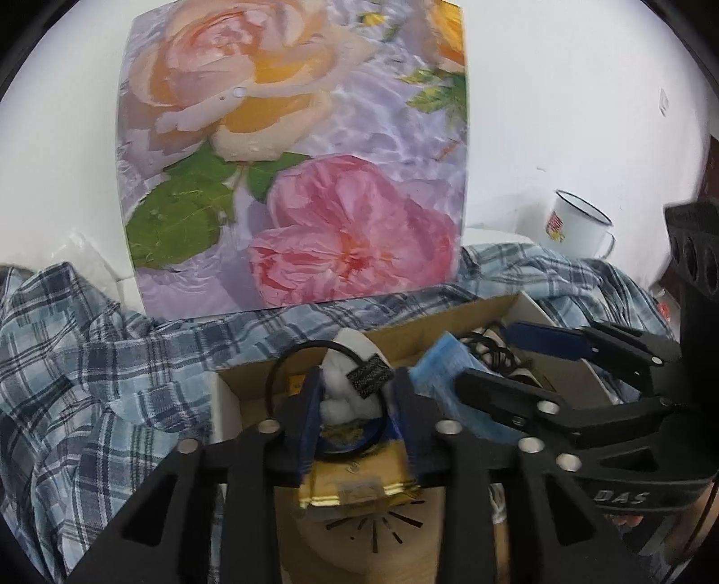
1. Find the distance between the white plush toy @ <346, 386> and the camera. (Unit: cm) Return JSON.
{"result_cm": 12.0}
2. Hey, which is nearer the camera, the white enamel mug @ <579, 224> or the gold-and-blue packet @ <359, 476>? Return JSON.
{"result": "gold-and-blue packet"}
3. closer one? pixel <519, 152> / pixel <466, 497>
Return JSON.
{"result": "pixel <466, 497>"}
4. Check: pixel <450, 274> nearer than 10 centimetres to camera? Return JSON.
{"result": false}
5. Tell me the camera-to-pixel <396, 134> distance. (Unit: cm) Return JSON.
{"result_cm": 18.6}
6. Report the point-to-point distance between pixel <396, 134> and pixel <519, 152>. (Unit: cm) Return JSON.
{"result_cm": 27.1}
